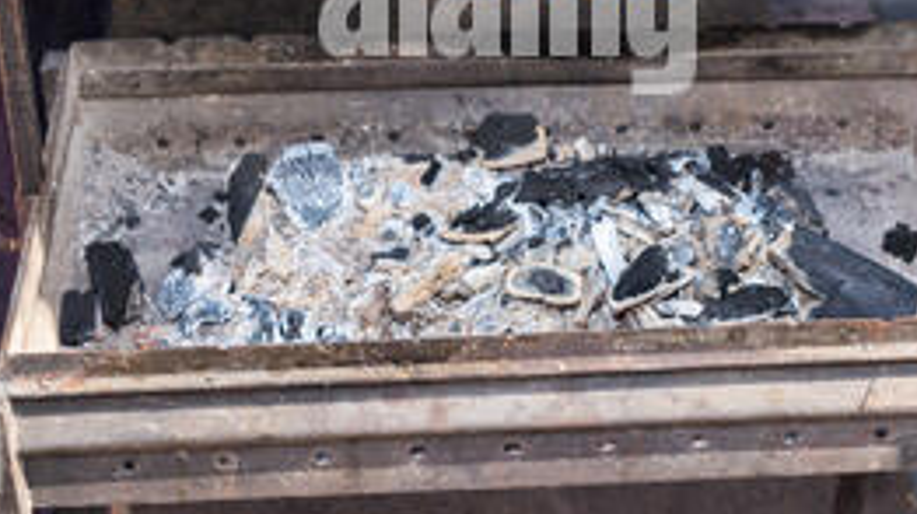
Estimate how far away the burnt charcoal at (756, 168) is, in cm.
271.5
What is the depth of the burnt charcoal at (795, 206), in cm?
266.0
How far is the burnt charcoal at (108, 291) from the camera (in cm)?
239.3
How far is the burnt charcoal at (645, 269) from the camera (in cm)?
245.3
